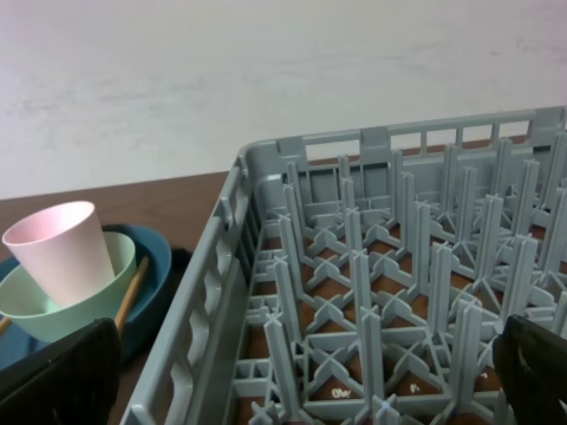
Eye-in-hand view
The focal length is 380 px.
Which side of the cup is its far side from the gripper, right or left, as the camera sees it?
left

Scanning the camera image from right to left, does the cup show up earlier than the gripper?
no

